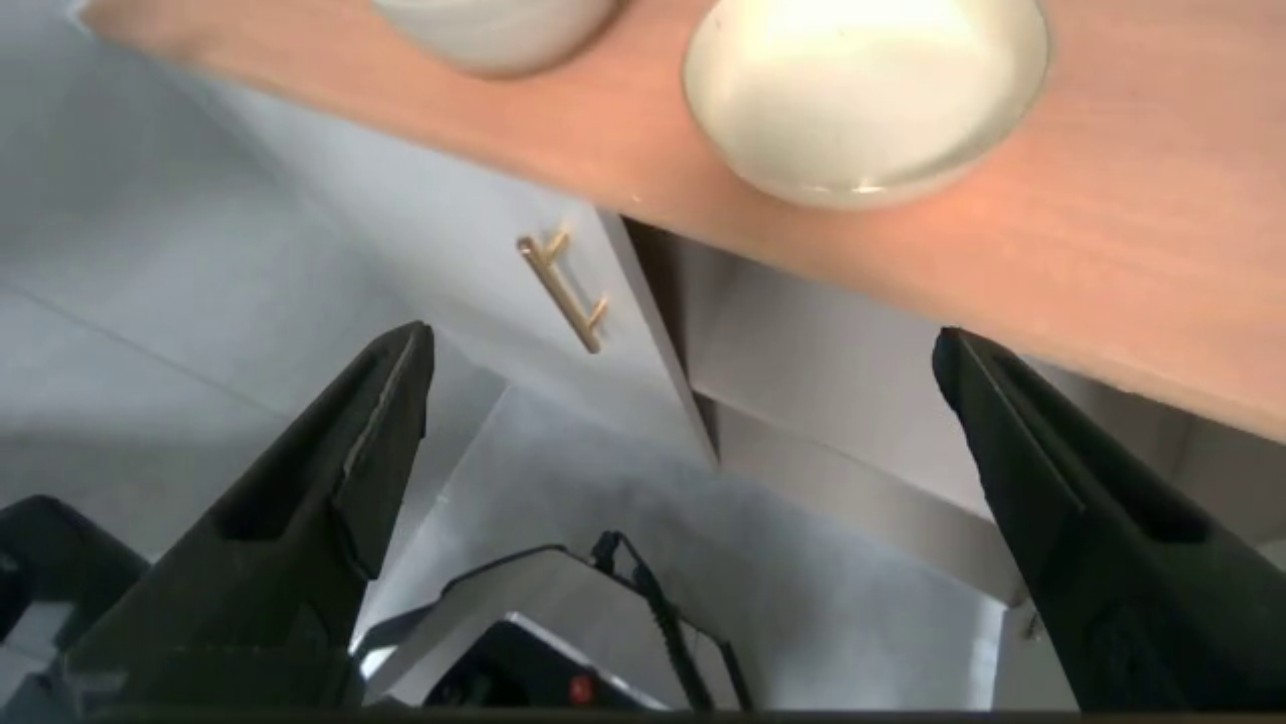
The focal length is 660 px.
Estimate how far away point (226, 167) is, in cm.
59.6
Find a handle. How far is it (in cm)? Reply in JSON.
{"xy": [537, 254], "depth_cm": 41.6}
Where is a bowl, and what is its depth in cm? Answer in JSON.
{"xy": [854, 93], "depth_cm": 30.2}
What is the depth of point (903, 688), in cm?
86.1
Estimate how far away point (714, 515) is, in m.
1.002
